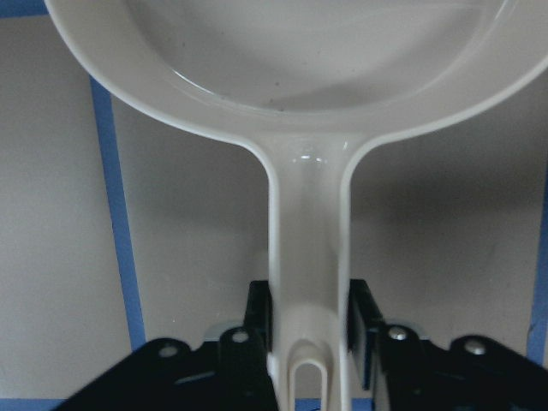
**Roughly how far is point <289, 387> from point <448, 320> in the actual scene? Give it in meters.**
0.117 meters.

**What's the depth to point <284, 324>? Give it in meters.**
0.160 meters.

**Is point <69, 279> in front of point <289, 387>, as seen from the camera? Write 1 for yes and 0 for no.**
0

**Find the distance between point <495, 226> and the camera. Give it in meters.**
0.216 meters.

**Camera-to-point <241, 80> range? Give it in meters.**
0.206 meters.

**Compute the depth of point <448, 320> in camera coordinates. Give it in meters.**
0.230 meters.

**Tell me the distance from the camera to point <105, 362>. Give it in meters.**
0.248 meters.

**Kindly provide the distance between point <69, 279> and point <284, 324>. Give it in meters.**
0.147 meters.

